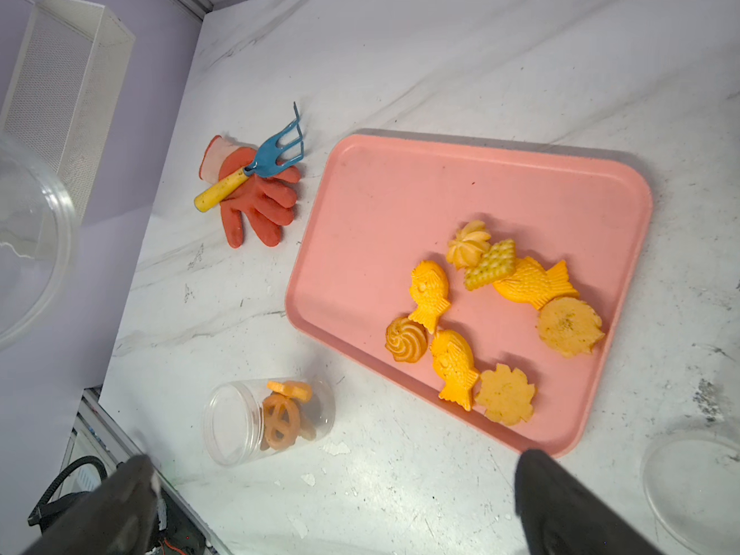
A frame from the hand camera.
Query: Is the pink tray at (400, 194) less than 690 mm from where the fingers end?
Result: Yes.
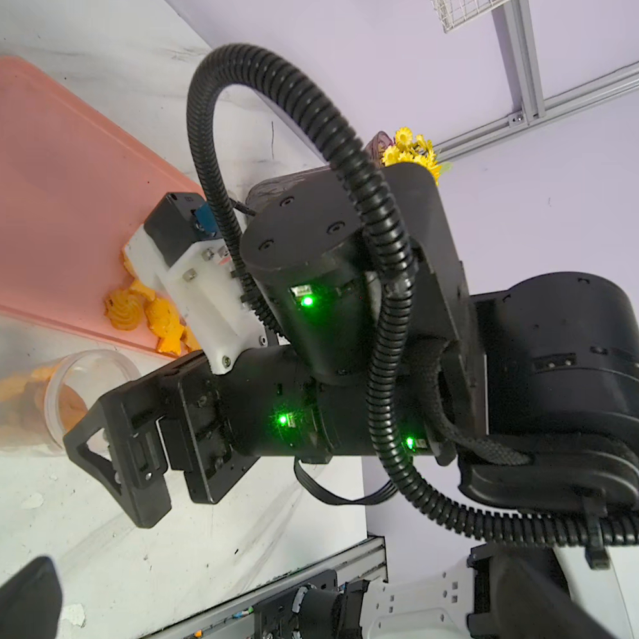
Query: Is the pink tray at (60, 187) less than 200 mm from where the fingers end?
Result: No.
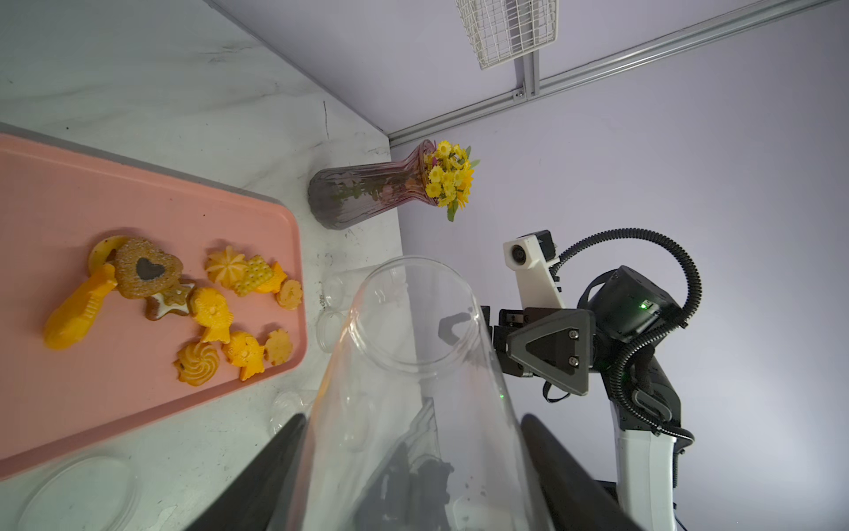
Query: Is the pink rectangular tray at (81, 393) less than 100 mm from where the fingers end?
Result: No.
